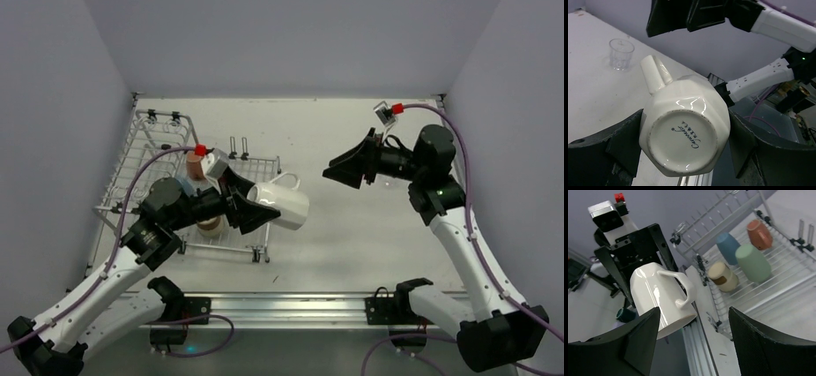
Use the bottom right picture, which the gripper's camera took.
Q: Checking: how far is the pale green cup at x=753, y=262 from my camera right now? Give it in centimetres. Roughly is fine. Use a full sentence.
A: The range from the camera to the pale green cup at x=753, y=262 is 41 cm.
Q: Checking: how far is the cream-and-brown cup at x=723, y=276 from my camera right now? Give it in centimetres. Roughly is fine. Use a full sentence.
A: The range from the camera to the cream-and-brown cup at x=723, y=276 is 47 cm.
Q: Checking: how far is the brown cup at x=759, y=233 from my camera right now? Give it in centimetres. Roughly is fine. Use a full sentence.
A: The range from the camera to the brown cup at x=759, y=233 is 46 cm.
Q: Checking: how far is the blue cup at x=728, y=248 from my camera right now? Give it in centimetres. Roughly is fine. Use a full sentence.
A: The range from the camera to the blue cup at x=728, y=248 is 52 cm.
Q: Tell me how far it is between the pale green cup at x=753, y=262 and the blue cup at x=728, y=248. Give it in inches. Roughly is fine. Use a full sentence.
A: The actual distance between the pale green cup at x=753, y=262 and the blue cup at x=728, y=248 is close to 5 in.
